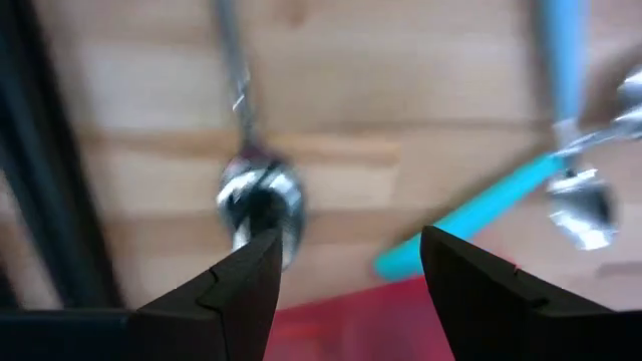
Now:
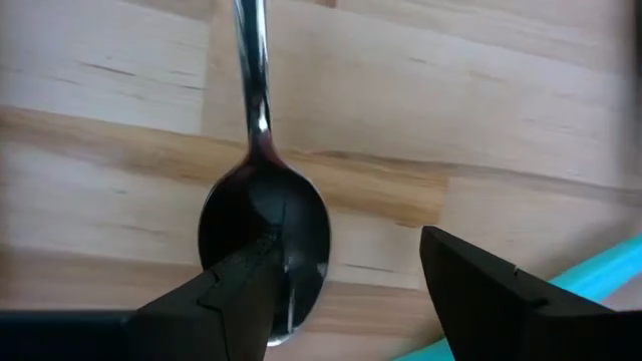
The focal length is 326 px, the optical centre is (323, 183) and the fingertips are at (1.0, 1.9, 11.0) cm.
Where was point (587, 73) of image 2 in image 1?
[499, 47]
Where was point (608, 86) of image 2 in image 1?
[515, 51]
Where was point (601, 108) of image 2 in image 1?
[512, 65]
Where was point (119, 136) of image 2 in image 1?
[173, 138]
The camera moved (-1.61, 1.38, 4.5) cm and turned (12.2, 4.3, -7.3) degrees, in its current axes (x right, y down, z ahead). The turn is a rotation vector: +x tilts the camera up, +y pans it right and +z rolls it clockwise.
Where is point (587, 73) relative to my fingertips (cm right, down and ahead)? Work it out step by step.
In image 1: (499, 47)
Lens distortion: small
With the camera's turn undone = (499, 47) rotated by (-12.2, -4.3, 7.3) degrees = (470, 145)
Shift in x = 470 - 587 = -117 px
Pixels from centre = 470 - 323 = 147 px
Depth = (focal length * move right - pixels from centre * move ahead) / shift = (326 * (-1.61) - 147 * 4.5) / (-117) = (-524.86 - 661.5) / (-117) = -1186.36 / (-117) = 10.1 cm
Right of the camera ~ 8.3 cm
Down from the camera ~ -3.5 cm
Offset = (right, down, depth) - fingertips = (8.3, -3.5, 10.1) - (1.0, 1.9, 11.0) = (7.3, -5.4, -0.9) cm
If I closed now, would that point be between the fingertips? no
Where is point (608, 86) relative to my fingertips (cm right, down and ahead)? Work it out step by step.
In image 1: (515, 51)
Lens distortion: small
With the camera's turn undone = (515, 51) rotated by (-12.2, -4.3, 7.3) degrees = (484, 151)
Shift in x = 484 - 608 = -124 px
Pixels from centre = 484 - 323 = 161 px
Depth = (focal length * move right - pixels from centre * move ahead) / shift = (326 * (-1.61) - 161 * 4.5) / (-124) = (-524.86 - 724.5) / (-124) = -1249.36 / (-124) = 10.1 cm
Right of the camera = (x - centre x) * depth / focal length = (608 - 323) * 10.1 / 326 = 8.8 cm
Down from the camera = (y - centre y) * depth / focal length = (86 - 183) * 10.1 / 326 = -3.0 cm
Offset = (right, down, depth) - fingertips = (8.8, -3.0, 10.1) - (1.0, 1.9, 11.0) = (7.8, -4.9, -0.9) cm
If I closed now, would that point be between the fingertips? no
